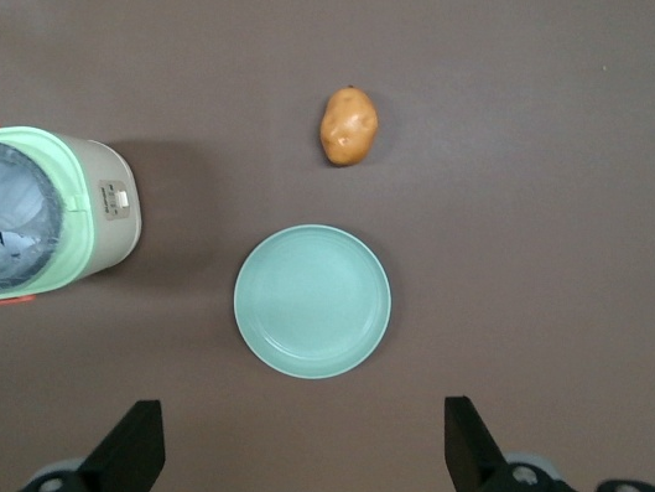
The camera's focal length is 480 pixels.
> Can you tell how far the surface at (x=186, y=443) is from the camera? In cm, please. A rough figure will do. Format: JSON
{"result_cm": 66}
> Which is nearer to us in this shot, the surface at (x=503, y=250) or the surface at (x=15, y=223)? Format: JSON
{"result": "surface at (x=15, y=223)"}
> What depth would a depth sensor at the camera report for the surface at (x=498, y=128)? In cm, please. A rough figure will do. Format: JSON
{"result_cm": 60}
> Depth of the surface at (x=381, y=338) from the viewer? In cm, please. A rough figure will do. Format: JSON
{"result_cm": 61}
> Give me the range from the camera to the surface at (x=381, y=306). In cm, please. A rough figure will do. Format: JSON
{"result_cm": 61}
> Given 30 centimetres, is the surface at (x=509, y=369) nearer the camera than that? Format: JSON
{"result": false}
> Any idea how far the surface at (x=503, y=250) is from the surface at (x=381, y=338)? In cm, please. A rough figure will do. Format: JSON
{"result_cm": 20}
